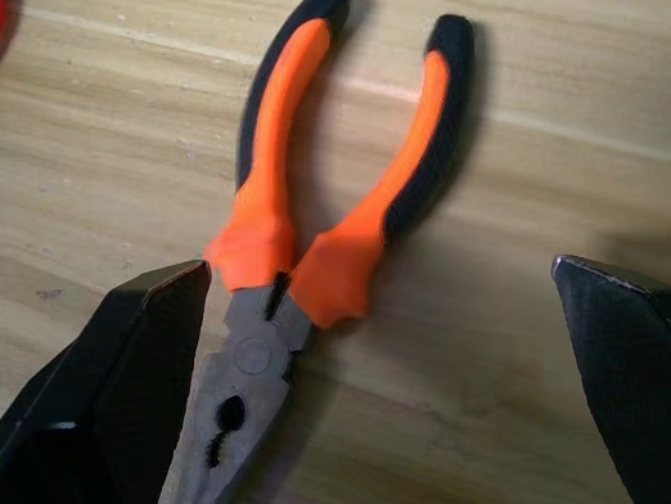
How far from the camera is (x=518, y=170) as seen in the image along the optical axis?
0.13 m

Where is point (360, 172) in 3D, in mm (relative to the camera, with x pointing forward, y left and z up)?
(139, -7, 22)

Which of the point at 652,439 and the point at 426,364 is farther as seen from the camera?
the point at 426,364

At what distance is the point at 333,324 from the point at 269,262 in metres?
0.02

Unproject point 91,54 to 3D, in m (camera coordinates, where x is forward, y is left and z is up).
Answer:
(0.166, 0.081, 0.066)

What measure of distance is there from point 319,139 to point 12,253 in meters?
0.10

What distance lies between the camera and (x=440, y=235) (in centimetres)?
13.0

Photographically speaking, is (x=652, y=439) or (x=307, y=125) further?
(x=307, y=125)

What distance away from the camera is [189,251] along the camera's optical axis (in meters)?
0.14

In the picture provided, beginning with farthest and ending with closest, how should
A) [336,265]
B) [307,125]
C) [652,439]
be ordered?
[307,125] > [336,265] > [652,439]

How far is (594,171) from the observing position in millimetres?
130

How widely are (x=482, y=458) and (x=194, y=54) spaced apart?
142 millimetres

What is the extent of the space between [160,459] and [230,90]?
112mm

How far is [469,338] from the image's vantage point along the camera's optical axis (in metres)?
0.12

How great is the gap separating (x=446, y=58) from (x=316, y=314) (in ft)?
0.24

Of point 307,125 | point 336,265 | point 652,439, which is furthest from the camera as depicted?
point 307,125

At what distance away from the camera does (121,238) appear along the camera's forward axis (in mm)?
148

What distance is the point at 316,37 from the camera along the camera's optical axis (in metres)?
0.14

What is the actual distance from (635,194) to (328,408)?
9.3 cm

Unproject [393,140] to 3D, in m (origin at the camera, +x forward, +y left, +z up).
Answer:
(0.140, -0.016, 0.031)

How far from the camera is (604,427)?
0.275ft

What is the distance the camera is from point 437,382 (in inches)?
4.83
